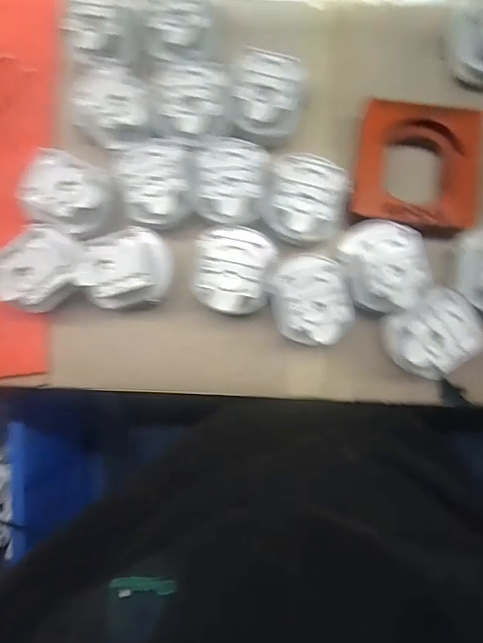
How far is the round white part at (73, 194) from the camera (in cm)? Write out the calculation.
Opposite edges: (23, 176), (116, 212)
Physical size ≈ 8.1 cm
Apparent size = √((116 − 23)² + (212 − 176)²) = 100 px
Focal length ≈ 440 px
Distance from the camera = focal length × physical size / apparent size = 440 × 8.1 / 100 = 35.6 cm
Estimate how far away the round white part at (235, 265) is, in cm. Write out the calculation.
Opposite edges: (236, 226), (236, 315)
Physical size ≈ 7.2 cm
Apparent size = 315 − 226 = 89 px
Distance from the camera = focal length × physical size / apparent size = 440 × 7.2 / 89 = 35.6 cm
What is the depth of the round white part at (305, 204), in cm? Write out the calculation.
Opposite edges: (305, 153), (305, 246)
Physical size ≈ 7.5 cm
Apparent size = 246 − 153 = 93 px
Distance from the camera = focal length × physical size / apparent size = 440 × 7.5 / 93 = 35.5 cm
